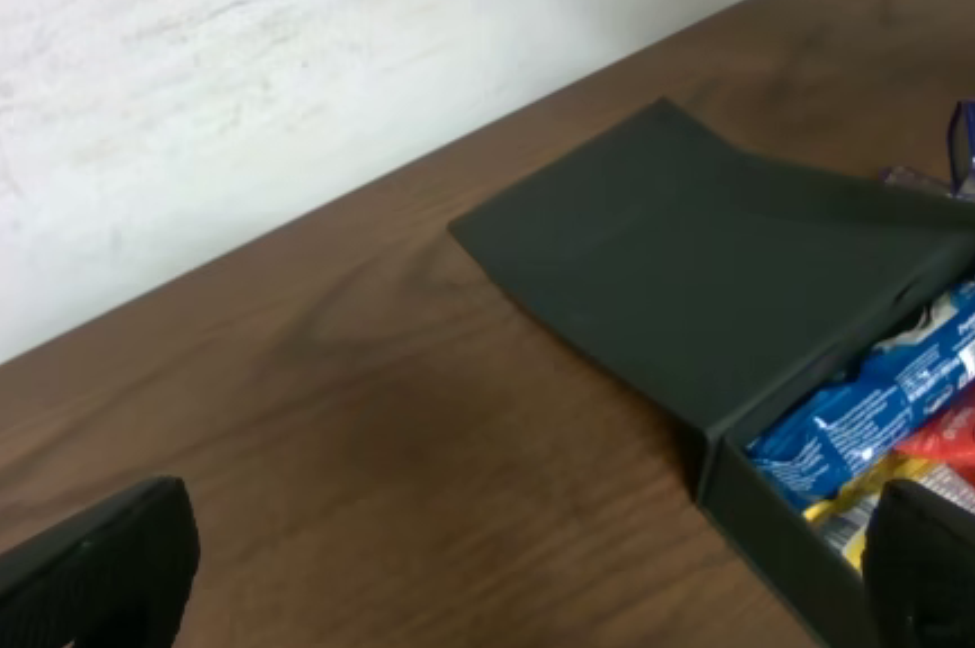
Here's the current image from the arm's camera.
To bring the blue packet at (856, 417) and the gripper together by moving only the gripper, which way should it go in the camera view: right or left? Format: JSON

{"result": "right"}

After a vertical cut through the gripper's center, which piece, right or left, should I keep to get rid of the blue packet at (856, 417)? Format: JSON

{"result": "left"}

